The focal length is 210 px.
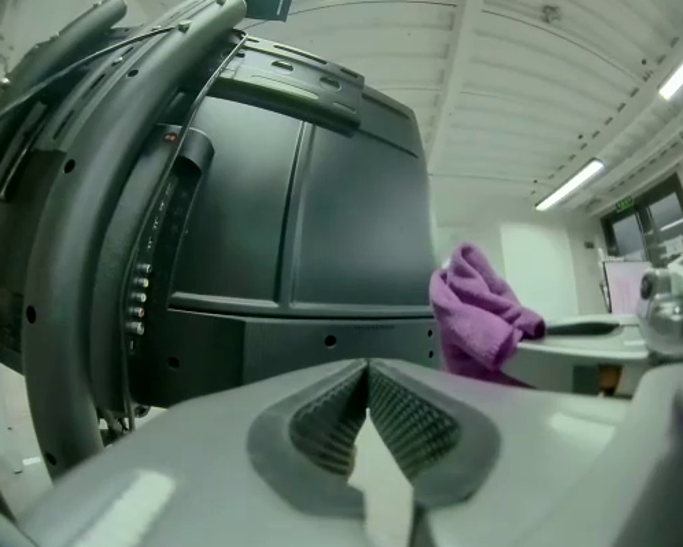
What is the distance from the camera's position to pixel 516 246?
2.418 m

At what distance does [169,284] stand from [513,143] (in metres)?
2.810

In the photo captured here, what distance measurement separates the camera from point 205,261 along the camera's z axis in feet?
0.672

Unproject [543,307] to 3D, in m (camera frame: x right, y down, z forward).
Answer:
(2.899, 0.569, 2.214)

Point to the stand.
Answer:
(96, 209)

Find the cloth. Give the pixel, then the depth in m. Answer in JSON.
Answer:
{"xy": [477, 311], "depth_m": 0.127}

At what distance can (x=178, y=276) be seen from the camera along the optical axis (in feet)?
0.631

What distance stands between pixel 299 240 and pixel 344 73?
0.826ft

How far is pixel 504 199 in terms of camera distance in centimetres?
254.8

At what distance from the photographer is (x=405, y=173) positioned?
1.154ft

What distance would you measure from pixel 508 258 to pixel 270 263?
3.300m

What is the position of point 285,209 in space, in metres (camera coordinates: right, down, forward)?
(-0.071, -0.080, 0.250)

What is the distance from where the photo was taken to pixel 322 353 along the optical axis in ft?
0.709

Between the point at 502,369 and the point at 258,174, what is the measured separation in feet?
1.044

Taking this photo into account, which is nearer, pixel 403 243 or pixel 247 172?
pixel 247 172

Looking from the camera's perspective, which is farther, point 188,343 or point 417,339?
point 417,339

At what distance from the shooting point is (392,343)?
0.826 feet

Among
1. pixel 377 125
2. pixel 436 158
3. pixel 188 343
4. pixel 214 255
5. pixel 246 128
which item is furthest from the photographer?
pixel 436 158

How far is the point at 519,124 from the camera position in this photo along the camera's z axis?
1294 mm
